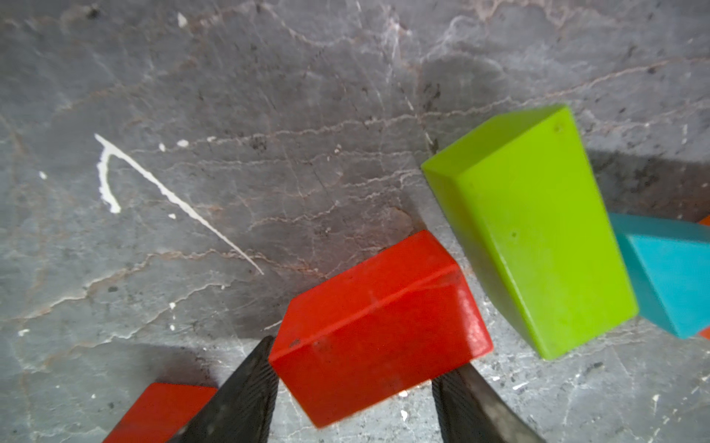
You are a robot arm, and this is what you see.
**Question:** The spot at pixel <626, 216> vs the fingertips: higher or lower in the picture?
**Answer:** higher

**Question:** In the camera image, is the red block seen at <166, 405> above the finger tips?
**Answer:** no

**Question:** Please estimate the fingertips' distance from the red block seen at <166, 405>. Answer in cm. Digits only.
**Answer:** 7.8

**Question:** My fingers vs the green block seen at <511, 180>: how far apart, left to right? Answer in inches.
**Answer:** right: 1.5

